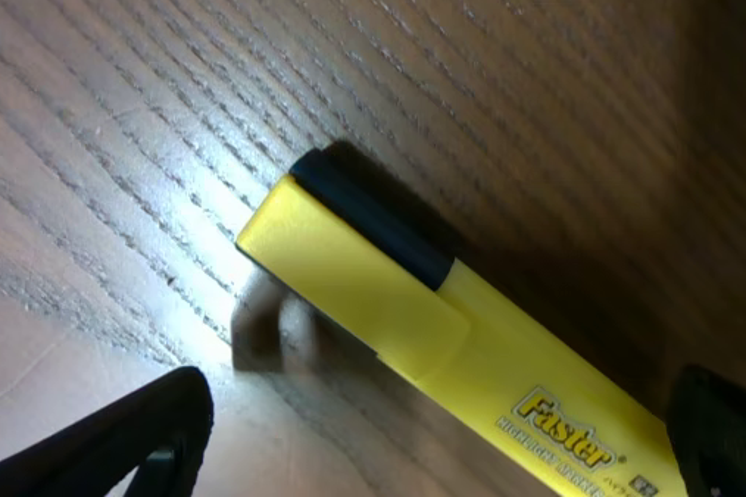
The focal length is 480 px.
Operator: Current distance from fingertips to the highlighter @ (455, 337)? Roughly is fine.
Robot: 2 cm in a straight line.
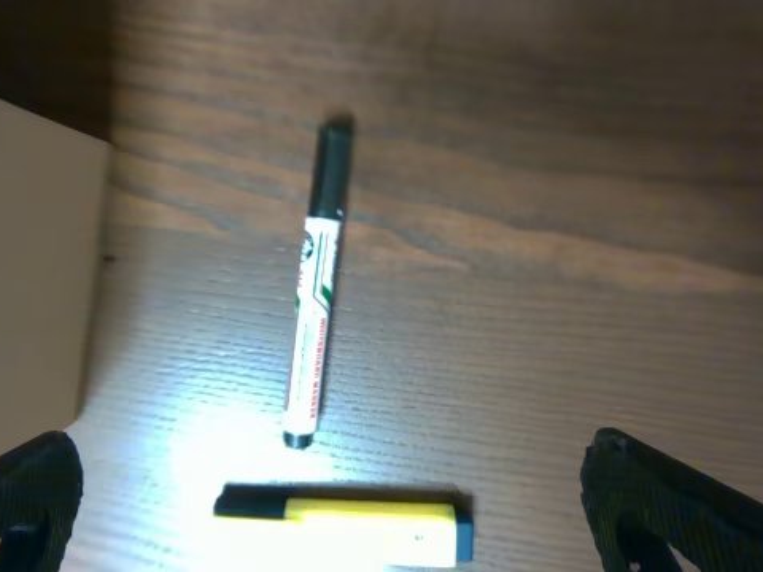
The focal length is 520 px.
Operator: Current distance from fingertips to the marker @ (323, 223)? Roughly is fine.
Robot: 13 cm in a straight line.
